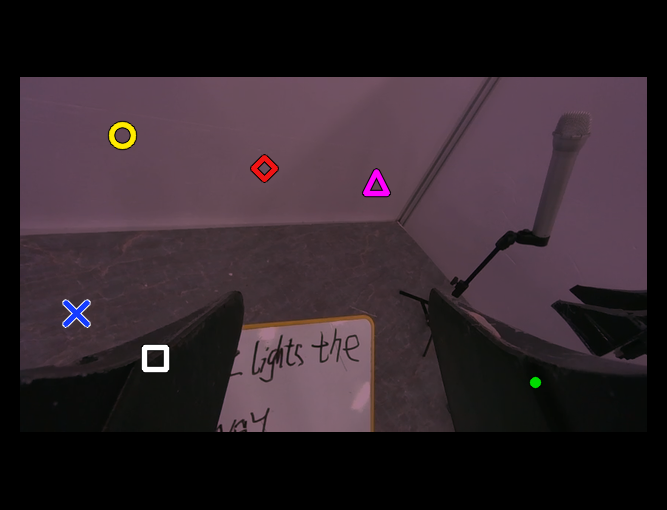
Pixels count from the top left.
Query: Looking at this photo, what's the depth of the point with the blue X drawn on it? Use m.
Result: 0.503 meters.
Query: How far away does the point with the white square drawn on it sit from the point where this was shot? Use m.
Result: 0.077 meters.
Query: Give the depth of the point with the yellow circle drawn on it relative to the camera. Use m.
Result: 0.557 meters.
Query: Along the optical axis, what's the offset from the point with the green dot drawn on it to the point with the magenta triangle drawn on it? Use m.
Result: 0.898 meters.
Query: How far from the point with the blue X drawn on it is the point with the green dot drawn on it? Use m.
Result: 0.636 meters.
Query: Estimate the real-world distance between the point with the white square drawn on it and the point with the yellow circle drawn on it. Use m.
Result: 0.631 meters.
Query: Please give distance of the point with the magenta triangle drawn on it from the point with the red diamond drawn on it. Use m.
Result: 0.367 meters.
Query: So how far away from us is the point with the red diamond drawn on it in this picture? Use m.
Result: 0.742 meters.
